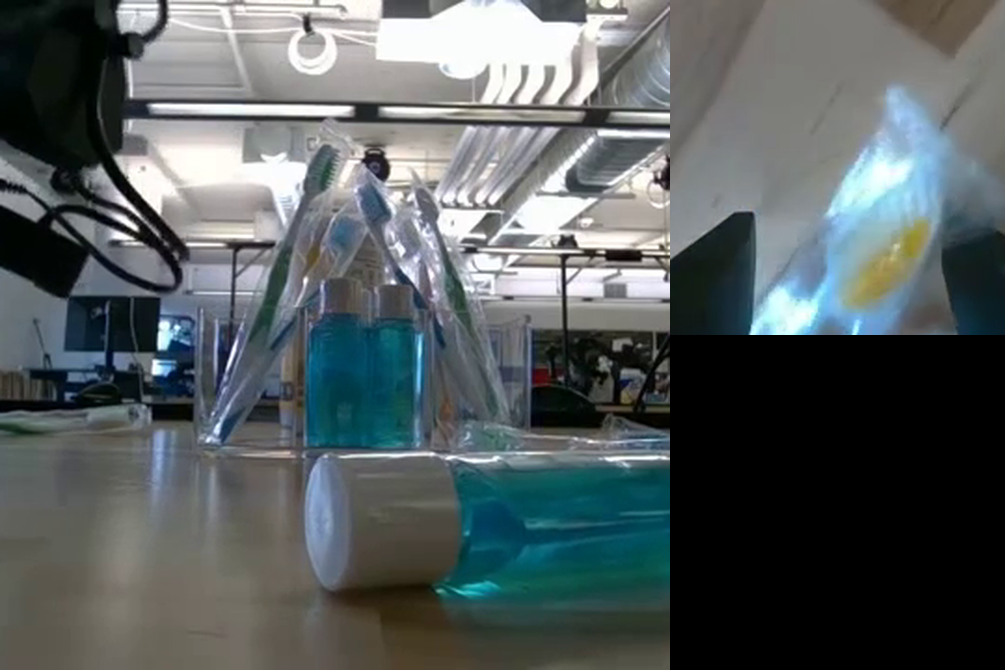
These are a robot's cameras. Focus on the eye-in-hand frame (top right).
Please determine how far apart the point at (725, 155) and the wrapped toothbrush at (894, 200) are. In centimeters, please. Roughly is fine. 4
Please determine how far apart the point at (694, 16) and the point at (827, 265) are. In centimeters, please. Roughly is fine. 6
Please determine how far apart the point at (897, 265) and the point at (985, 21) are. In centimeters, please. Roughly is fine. 5
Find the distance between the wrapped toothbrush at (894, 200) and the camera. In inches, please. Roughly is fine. 5
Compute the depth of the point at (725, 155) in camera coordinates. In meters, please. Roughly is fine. 0.12
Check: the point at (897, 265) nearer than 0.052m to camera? no
